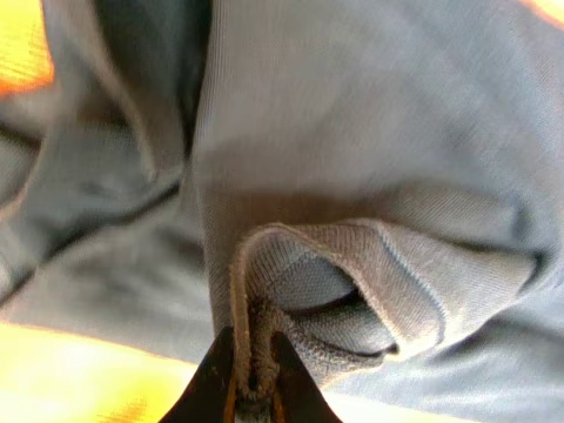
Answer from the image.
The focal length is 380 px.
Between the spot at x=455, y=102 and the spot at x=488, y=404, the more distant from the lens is the spot at x=488, y=404.
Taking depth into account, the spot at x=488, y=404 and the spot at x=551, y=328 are 67 mm apart.
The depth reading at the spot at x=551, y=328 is 258 mm.
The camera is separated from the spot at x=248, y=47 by 172 mm.
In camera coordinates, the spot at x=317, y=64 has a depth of 181 mm.
